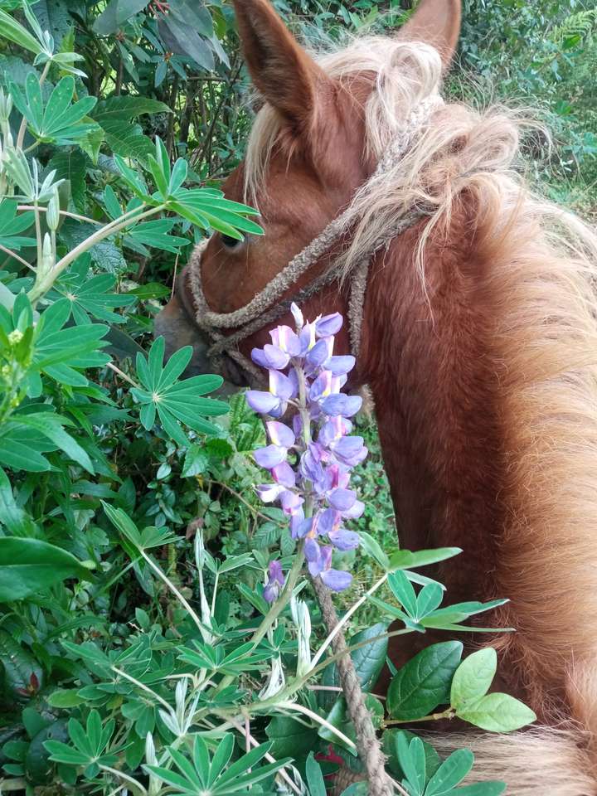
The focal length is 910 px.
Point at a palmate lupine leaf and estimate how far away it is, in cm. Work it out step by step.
Position in the image: (176, 394)
Edge pixels: (139, 353), (208, 433)
Size in the image = √((208 - 139)² + (433 - 353)²) = 106 px
Physical size ≈ 7.8 cm
Distance from the camera = focal length · physical size / size in the image = 910 · 7.8 / 106 = 67.0 cm
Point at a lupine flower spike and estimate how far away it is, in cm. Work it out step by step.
Position in the image: (308, 444)
Edge pixels: (293, 304), (331, 588)
Size in the image = √((331 - 293)² + (588 - 304)²) = 287 px
Physical size ≈ 17.3 cm
Distance from the camera = focal length · physical size / size in the image = 910 · 17.3 / 287 = 54.9 cm
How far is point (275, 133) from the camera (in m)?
0.911
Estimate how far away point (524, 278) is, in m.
0.792
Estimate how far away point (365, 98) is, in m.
0.905
